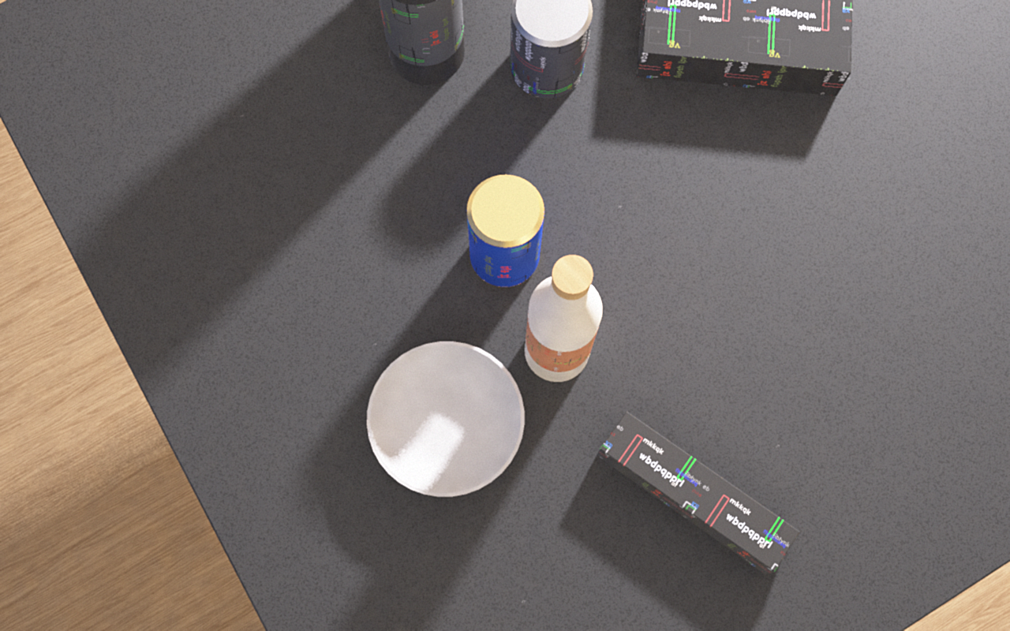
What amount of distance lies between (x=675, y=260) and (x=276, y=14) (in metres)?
0.473

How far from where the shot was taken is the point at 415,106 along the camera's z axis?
3.734 feet

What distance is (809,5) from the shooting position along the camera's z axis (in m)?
1.116

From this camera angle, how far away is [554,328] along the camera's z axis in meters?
0.915

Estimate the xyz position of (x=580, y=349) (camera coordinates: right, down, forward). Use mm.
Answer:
(63, 28, 956)

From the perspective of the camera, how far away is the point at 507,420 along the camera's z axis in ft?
3.404

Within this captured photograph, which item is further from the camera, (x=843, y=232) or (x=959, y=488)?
(x=843, y=232)

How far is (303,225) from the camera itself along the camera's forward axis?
1103mm

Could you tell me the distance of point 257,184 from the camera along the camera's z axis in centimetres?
111.5

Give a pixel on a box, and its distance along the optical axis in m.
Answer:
[698,494], 1.000 m

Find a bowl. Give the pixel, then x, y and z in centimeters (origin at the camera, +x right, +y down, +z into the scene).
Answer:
(445, 419), at (-5.4, 9.5, 104.9)

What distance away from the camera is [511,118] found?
1.135m

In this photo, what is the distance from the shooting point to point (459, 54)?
1126 millimetres

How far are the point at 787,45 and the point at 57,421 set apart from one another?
1429 mm

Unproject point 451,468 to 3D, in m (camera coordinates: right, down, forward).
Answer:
(-0.048, 0.137, 1.035)

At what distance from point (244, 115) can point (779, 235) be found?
535 mm

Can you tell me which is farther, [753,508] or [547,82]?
[547,82]

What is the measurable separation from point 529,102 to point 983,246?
1.505 ft

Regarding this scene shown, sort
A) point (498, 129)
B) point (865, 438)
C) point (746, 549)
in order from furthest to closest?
1. point (498, 129)
2. point (865, 438)
3. point (746, 549)
